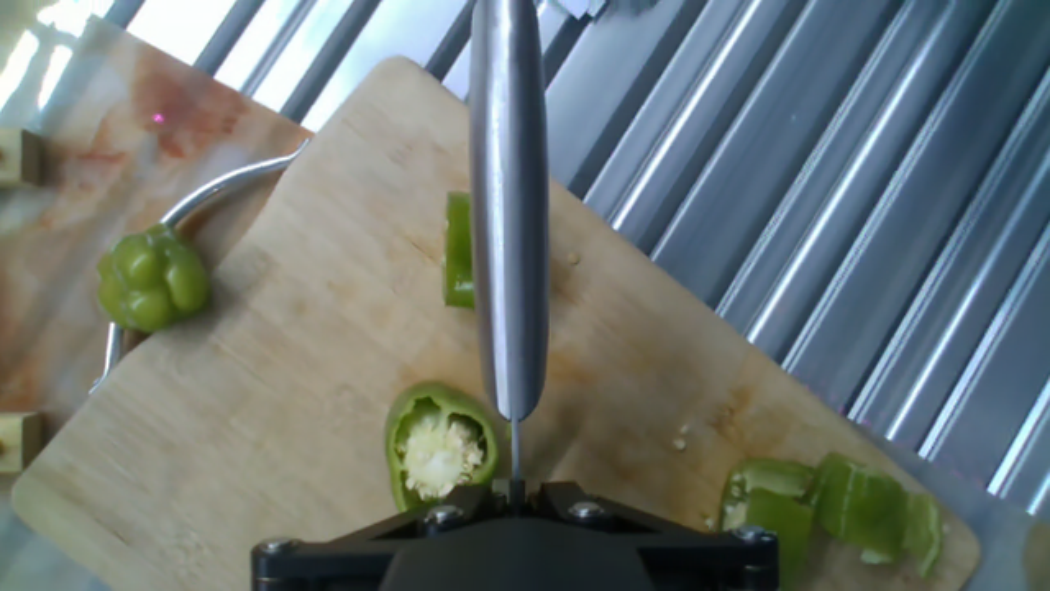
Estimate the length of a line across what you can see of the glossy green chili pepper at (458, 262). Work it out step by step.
True size ≈ 4.5 cm
Edges: (458, 192), (458, 306)
Apparent size = 306 − 192 = 114 px
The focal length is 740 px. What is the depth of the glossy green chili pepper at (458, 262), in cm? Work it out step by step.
Distance from the camera = focal length × true size / apparent size = 740 × 4.5 / 114 = 29.2 cm
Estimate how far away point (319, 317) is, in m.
0.29
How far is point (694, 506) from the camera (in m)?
0.30
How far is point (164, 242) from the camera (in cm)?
28.0
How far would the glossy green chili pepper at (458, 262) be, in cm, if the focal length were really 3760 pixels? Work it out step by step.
Distance from the camera = focal length × true size / apparent size = 3760 × 4.5 / 114 = 148.4 cm
